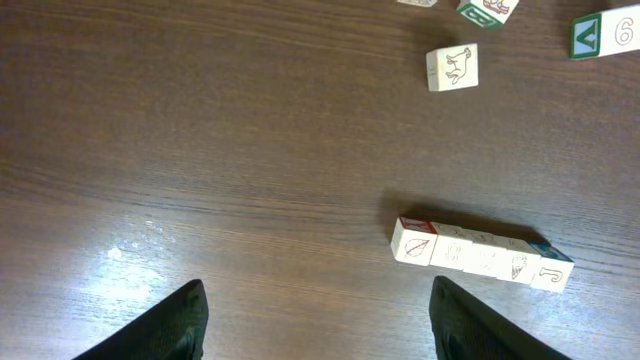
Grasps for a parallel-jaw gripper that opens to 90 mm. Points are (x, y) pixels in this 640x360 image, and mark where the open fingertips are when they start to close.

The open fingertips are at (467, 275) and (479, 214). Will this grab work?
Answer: Yes

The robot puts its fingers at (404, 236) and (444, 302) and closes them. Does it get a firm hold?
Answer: No

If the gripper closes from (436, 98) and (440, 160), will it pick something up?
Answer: No

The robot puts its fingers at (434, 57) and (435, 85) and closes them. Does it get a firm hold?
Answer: No

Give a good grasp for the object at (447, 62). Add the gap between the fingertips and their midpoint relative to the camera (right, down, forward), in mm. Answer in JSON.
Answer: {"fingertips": [[413, 74], [479, 64]], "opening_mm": 53, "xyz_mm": [101, -90, 261]}

